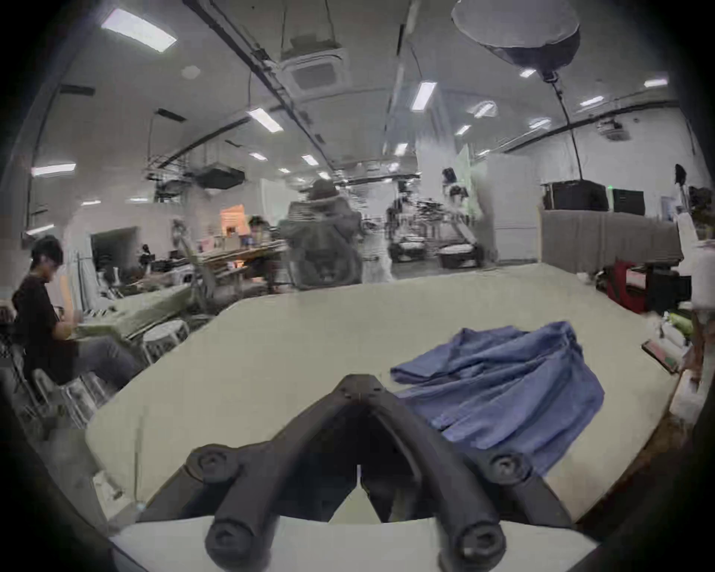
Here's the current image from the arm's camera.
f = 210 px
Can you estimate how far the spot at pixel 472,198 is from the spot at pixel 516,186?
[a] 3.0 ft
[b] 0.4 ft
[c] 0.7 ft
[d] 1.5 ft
[a]

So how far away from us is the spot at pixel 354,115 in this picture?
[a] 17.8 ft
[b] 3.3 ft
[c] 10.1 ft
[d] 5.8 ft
[a]

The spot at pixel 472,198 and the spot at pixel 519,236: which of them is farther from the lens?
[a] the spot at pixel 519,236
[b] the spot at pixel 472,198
[b]

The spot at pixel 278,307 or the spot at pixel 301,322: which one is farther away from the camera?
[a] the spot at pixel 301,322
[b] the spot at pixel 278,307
[b]

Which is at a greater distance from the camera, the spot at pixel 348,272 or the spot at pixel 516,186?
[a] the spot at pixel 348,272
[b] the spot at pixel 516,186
[b]

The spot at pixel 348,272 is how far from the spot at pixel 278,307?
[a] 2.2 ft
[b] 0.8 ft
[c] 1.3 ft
[a]

